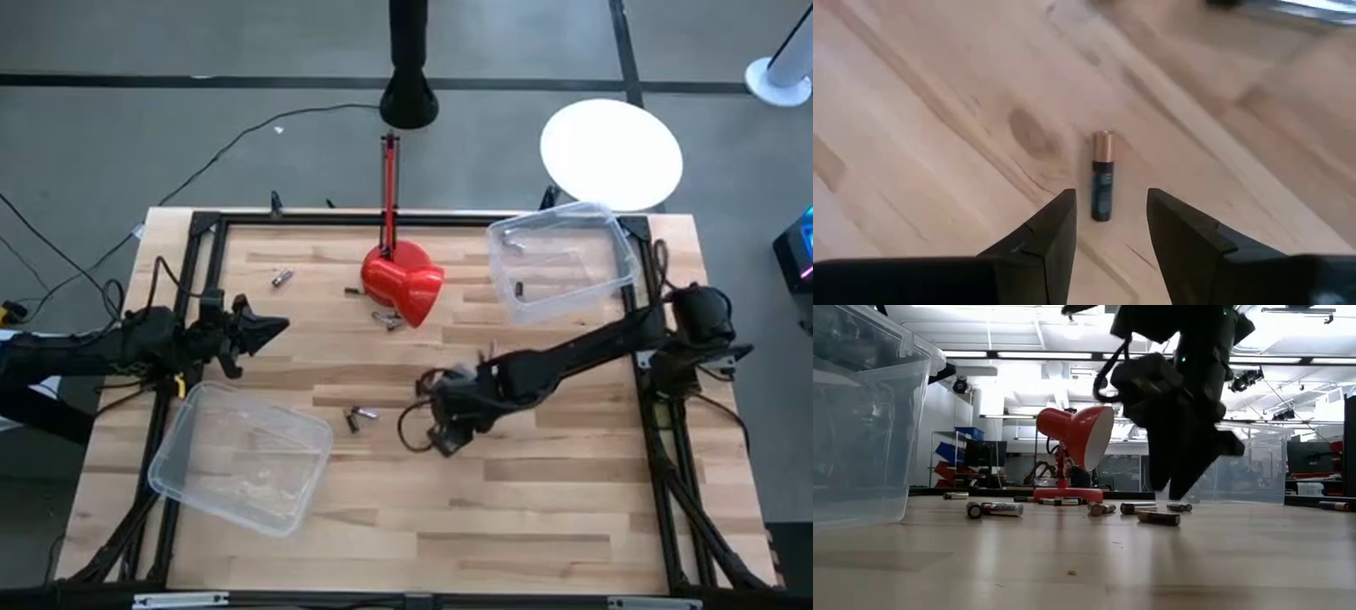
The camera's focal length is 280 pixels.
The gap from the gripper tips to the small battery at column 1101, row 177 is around 2 cm.
